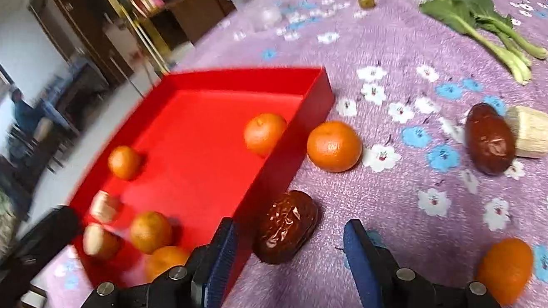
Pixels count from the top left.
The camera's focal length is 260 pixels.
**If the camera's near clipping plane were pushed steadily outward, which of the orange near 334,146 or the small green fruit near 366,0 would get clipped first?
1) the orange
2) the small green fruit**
1

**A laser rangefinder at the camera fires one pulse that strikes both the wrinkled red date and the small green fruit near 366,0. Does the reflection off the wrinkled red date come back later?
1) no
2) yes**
1

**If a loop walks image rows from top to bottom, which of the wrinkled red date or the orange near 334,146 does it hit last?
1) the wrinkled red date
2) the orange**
1

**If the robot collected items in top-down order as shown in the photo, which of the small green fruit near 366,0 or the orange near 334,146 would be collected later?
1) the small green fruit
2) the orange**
2

